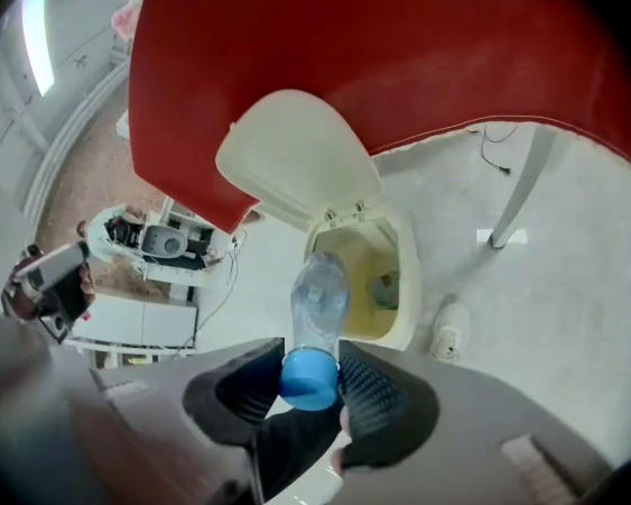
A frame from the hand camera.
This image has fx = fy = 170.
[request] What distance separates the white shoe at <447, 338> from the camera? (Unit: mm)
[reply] The depth is 376 mm.
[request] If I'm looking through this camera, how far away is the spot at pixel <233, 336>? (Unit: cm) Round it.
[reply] Roughly 124 cm from the viewpoint.
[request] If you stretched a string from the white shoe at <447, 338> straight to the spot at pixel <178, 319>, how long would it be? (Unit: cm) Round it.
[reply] Roughly 246 cm.
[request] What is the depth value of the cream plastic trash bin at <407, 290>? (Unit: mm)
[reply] The cream plastic trash bin at <407, 290> sits about 226 mm away.
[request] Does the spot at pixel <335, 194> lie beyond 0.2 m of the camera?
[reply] yes
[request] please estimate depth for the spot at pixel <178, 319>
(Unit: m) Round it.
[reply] Roughly 1.63 m from the viewpoint.
